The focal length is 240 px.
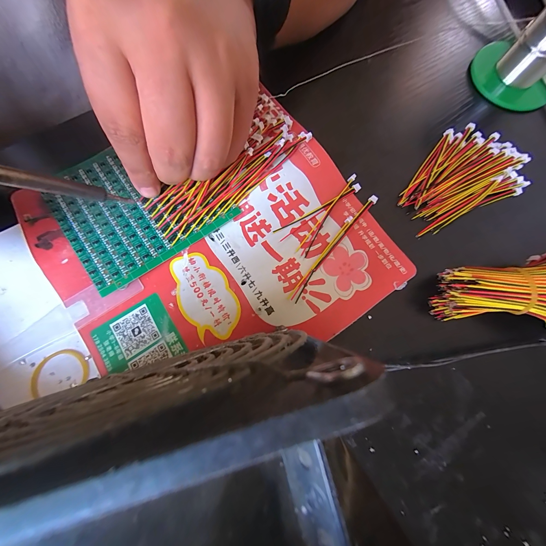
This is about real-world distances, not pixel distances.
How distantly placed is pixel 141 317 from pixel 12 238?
0.102m

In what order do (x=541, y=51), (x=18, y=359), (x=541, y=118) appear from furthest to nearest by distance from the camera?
(x=541, y=118), (x=541, y=51), (x=18, y=359)

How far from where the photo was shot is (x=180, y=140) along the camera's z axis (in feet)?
0.377

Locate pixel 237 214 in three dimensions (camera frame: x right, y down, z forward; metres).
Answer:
(-0.024, -0.040, 0.166)

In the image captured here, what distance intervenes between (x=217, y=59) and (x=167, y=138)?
40mm

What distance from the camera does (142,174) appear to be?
0.141 metres

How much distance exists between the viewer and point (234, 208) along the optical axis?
0.166 meters

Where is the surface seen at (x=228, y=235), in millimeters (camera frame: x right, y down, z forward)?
(-30, -25, 165)

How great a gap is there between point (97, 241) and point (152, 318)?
0.060 m

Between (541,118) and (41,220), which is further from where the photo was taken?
(541,118)

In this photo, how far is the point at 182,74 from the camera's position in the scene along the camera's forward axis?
10.1cm

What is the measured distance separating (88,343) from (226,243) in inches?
4.04

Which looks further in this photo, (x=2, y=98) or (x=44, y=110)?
(x=44, y=110)

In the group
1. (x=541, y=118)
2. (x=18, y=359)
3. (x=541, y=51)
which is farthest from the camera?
(x=541, y=118)

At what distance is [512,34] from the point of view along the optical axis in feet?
0.685

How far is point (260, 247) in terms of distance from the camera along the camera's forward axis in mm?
163

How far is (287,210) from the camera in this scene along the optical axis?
0.168 m

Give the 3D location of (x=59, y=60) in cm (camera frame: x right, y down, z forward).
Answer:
(-16.7, -16.5, 18.9)

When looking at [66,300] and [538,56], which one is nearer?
[66,300]

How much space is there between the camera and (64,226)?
0.505ft

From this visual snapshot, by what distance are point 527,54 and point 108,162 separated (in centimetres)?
31.4

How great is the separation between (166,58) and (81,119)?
18.7 centimetres

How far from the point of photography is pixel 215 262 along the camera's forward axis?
16.0 cm
